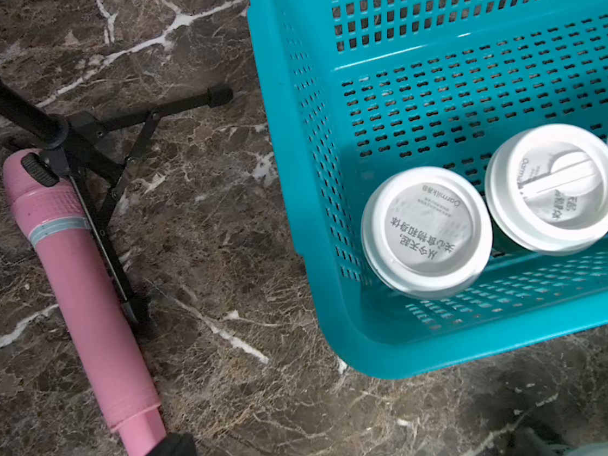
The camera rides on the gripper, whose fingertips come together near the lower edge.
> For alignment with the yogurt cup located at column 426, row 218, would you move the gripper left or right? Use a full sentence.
The yogurt cup located at column 426, row 218 is positioned to the gripper's right.
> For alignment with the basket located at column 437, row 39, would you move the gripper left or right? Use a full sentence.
The basket located at column 437, row 39 is positioned to the gripper's right.
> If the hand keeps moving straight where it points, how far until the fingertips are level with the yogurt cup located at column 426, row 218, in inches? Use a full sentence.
The remaining forward travel before the fingers are even with the yogurt cup located at column 426, row 218 is 5.1 in.
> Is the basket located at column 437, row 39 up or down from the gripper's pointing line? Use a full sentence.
To aim directly at the basket located at column 437, row 39, the end effector must shift, in its own frame, up.
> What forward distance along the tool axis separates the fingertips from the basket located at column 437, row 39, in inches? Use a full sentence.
The forward offset of the basket located at column 437, row 39 from the gripper's fingertips along the gripper's pointing direction is 11.4 in.
